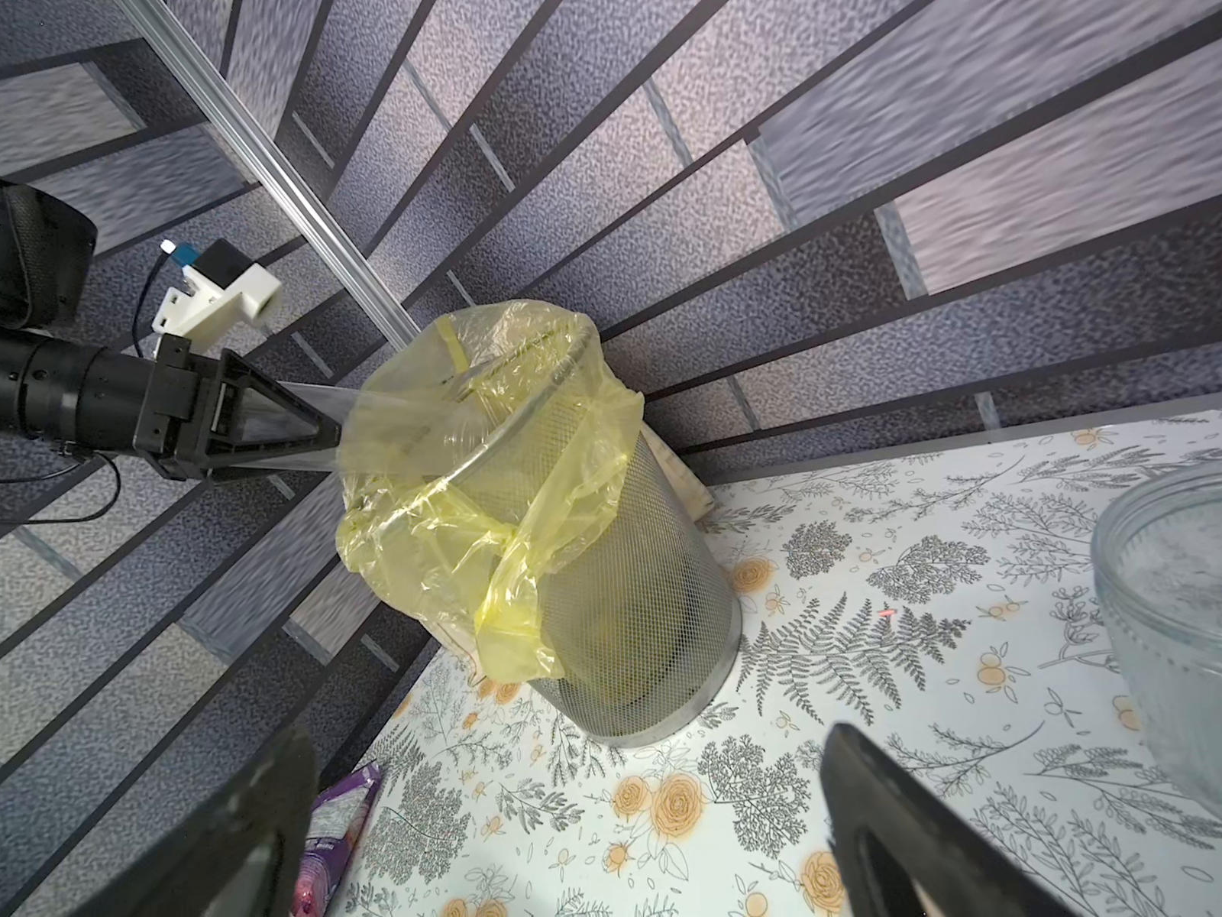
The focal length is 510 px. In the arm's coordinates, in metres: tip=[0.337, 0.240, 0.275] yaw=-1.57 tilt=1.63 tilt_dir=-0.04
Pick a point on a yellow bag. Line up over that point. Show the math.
Yellow bag: at (455, 542)
Spot straight below the gripper: below the picture
Offset right in the picture ≈ -0.092 m
Offset up in the picture ≈ 0.188 m
Picture right, in the arm's axes = (cos(yaw), sin(yaw)) = (cos(-1.57), sin(-1.57)) = (0.001, -1.000)
Picture up, in the arm's axes = (-sin(yaw), cos(yaw)) = (1.000, 0.001)
Move = offset right · picture right + offset up · picture up = -0.092 · (0.001, -1.000) + 0.188 · (1.000, 0.001) = (0.188, 0.092) m
New position = tip + move = (0.337, 0.240) + (0.188, 0.092) = (0.525, 0.332) m
Distance to move = √(0.188² + 0.092²) = 0.209 m
Already lined up (within 0.02 m)? 0.209 ≥ 0.02, so no
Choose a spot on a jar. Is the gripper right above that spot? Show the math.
Jar: at (1162, 587)
Spot straight below the gripper: below the picture
Offset right in the picture ≈ 0.157 m
Offset up in the picture ≈ 0.083 m
Picture right, in the arm's axes = (cos(yaw), sin(yaw)) = (cos(-1.57), sin(-1.57)) = (0.001, -1.000)
Picture up, in the arm's axes = (-sin(yaw), cos(yaw)) = (1.000, 0.001)
Move = offset right · picture right + offset up · picture up = 0.157 · (0.001, -1.000) + 0.083 · (1.000, 0.001) = (0.083, -0.157) m
New position = tip + move = (0.337, 0.240) + (0.083, -0.157) = (0.420, 0.083) m
Distance to move = √(0.083² + (-0.157)²) = 0.178 m
Lined up (within 0.02 m)? 0.178 ≥ 0.02, so no
